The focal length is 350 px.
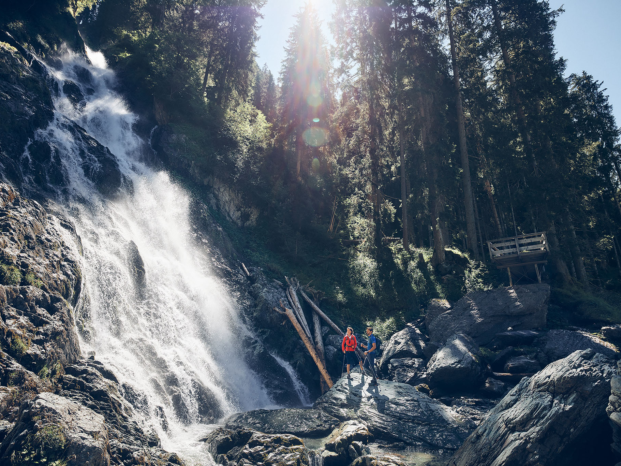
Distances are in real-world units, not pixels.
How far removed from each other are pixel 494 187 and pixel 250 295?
17.2 metres

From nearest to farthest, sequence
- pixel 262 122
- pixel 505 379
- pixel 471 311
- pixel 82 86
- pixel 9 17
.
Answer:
pixel 505 379, pixel 471 311, pixel 9 17, pixel 82 86, pixel 262 122

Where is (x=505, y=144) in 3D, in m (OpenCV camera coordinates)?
(12.26, -5.52, 21.98)

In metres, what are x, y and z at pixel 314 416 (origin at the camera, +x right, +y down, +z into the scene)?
(0.15, 6.05, 11.66)

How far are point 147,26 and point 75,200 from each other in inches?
1055

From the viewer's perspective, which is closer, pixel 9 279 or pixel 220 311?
pixel 9 279

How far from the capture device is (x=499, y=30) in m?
22.5

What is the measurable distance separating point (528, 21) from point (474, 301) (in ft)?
58.6

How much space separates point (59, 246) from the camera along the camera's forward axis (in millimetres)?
11459

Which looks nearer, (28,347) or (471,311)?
(28,347)

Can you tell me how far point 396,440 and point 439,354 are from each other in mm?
4807

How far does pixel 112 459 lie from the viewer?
700 centimetres

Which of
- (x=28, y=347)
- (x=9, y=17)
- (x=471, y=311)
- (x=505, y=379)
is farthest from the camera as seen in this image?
(x=9, y=17)

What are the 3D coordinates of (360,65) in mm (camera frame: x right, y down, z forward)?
(3801, -12573, 26572)

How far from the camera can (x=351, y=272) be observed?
2537 centimetres

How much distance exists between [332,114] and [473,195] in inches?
558

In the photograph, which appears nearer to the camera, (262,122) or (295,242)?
(295,242)

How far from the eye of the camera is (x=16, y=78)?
51.0ft

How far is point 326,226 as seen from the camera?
28512 millimetres

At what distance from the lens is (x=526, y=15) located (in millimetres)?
21785

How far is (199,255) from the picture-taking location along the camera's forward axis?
65.2 feet

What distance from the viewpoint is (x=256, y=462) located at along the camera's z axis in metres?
8.50

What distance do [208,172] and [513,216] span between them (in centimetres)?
2289
